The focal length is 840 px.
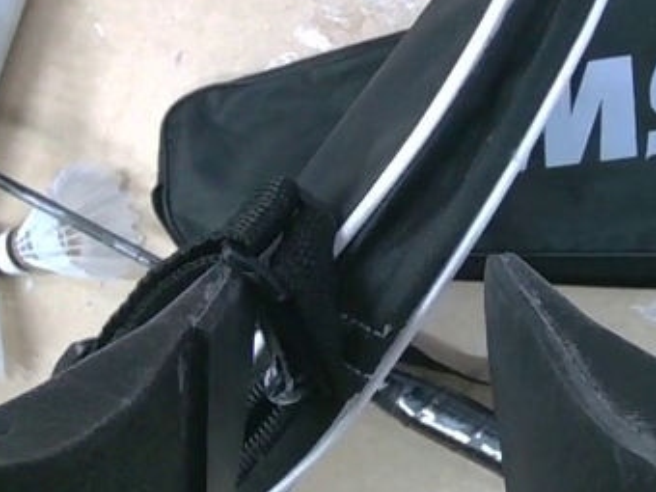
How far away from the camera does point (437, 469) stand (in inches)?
16.88

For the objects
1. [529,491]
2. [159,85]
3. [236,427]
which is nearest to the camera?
[529,491]

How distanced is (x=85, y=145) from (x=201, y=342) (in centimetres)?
40.1

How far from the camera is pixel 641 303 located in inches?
15.67

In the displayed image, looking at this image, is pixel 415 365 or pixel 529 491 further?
pixel 415 365

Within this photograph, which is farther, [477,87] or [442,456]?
[442,456]

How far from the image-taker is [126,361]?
0.320 ft

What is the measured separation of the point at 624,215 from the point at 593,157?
0.102 feet

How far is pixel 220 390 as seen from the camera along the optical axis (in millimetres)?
116

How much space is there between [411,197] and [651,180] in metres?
0.269

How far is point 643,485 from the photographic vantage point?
6.2 centimetres

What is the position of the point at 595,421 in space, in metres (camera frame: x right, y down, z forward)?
(0.024, 0.016, 0.076)

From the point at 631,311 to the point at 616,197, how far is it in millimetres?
56

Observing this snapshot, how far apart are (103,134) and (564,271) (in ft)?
0.868

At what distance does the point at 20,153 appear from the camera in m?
0.495

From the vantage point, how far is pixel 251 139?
0.433m

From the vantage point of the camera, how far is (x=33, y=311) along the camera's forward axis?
495 mm

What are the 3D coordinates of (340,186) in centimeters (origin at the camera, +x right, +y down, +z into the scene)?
(0.3, -1.2, 16.5)

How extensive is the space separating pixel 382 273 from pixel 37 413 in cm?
8.3

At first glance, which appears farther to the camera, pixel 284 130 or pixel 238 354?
pixel 284 130

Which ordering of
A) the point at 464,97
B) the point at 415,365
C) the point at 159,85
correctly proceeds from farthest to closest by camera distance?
the point at 159,85 → the point at 415,365 → the point at 464,97

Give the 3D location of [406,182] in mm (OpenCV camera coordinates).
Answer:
(15, -12, 154)

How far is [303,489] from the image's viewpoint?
449 mm
